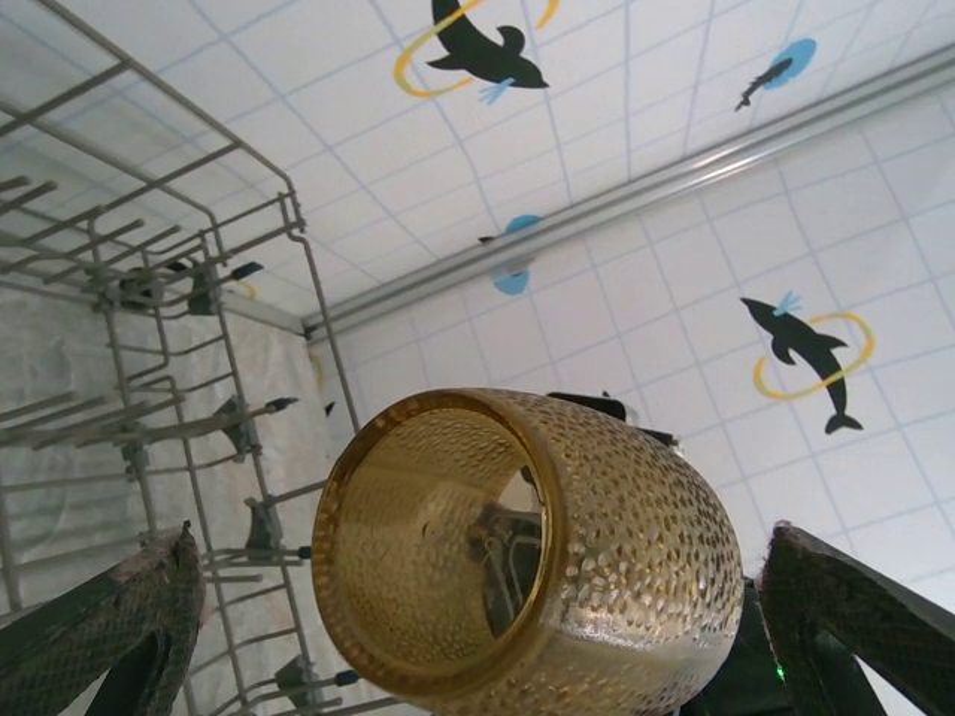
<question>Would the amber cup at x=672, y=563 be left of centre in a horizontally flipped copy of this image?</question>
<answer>yes</answer>
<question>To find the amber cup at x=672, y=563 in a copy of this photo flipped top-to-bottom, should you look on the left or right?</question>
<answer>right</answer>
